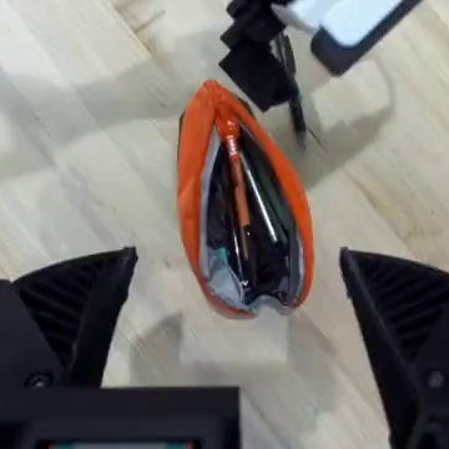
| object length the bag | 20 centimetres. |
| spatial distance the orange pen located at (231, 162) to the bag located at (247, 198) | 5 centimetres. |
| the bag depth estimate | 44 centimetres. |
